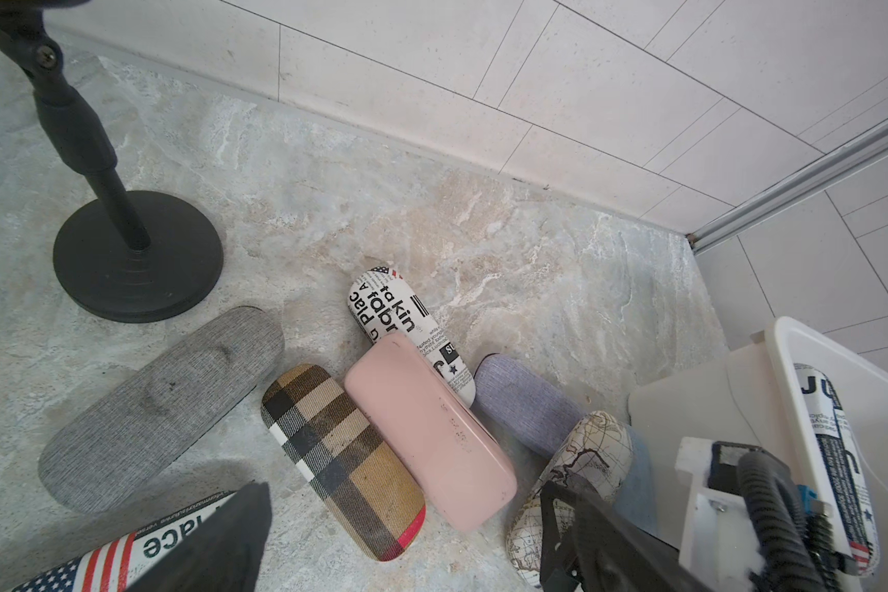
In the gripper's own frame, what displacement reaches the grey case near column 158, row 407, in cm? Shift 17.8 cm to the left, 7.7 cm down and 11.3 cm forward.
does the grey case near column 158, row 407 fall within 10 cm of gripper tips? Nope.
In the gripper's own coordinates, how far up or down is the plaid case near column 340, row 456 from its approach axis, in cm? It's 13.1 cm down.
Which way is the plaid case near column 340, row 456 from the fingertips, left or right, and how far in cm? Roughly 6.4 cm to the left.
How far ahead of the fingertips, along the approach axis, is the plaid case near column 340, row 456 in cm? I'd say 12.1 cm.
